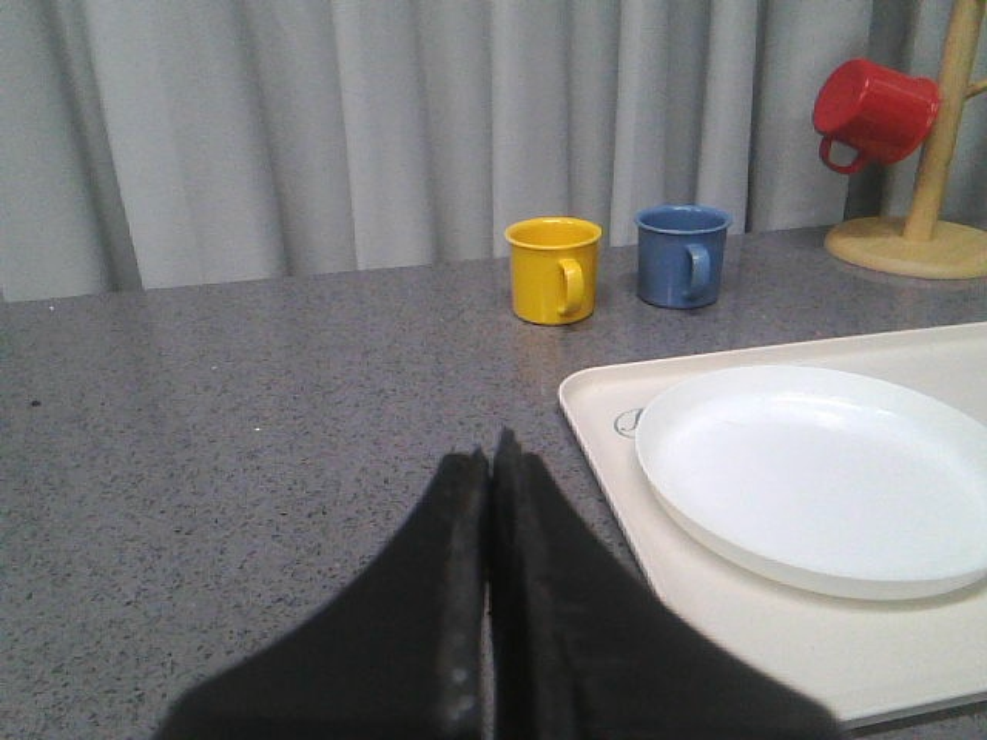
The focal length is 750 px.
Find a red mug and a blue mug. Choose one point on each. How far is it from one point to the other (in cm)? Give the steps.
Red mug: at (875, 108), depth ≈ 61.5 cm
Blue mug: at (680, 238), depth ≈ 58.2 cm
Offset in the image plane ≈ 19.6 cm
Depth offset = 61.5 − 58.2 = 3.3 cm
Distance = √(offset in the image plane² + depth offset²) = √(19.6² + 3.3²) = 19.9 cm
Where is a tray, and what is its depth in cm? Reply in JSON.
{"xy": [879, 662], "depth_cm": 29.0}
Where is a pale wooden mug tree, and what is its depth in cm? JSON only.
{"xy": [919, 245], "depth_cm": 68.8}
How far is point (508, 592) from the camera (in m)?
0.089
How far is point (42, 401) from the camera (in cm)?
51.2
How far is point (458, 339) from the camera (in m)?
0.576
